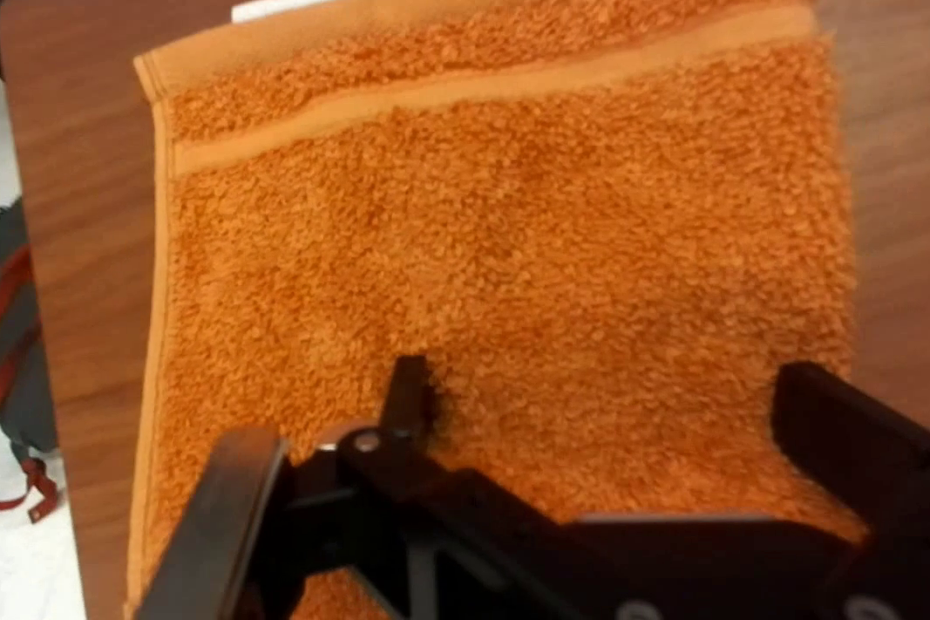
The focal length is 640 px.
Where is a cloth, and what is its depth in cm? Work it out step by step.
Location: (506, 182)
Edge pixels: (153, 307), (851, 241)
Size in pixels = sqrt((851 - 153)^2 + (307 - 241)^2) = 701 px
Real size: about 19.9 cm
Depth = focal length * real size / size in pixels = 640 * 19.9 / 701 = 18.2 cm
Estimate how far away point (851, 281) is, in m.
0.17
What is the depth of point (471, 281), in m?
0.17
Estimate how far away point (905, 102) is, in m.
0.17
